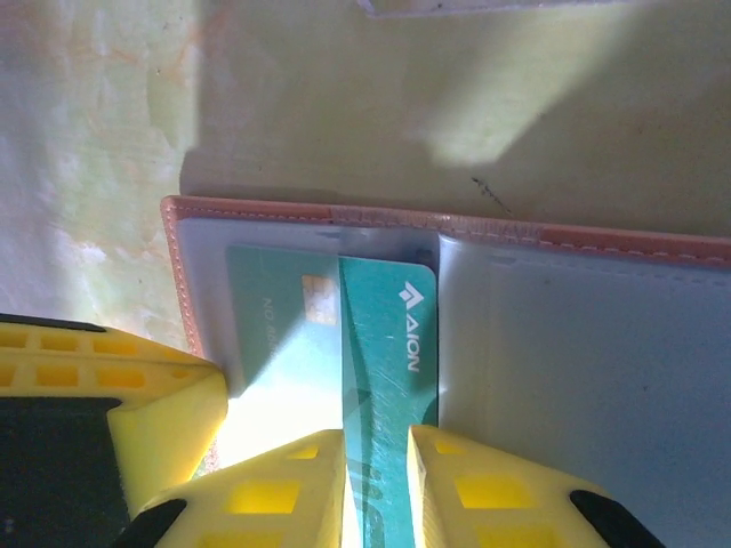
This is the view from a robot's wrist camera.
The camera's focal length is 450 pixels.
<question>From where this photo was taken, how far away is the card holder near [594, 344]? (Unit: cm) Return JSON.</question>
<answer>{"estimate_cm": 7}</answer>
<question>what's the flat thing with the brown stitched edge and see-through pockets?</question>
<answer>it looks like an open wallet-style holder.</answer>
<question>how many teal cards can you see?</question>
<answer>there's one teal card.</answer>
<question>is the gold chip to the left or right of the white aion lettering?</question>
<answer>left</answer>
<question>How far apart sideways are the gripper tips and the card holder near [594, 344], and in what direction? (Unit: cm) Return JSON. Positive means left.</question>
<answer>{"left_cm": -4}</answer>
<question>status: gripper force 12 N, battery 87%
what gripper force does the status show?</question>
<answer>12 N</answer>
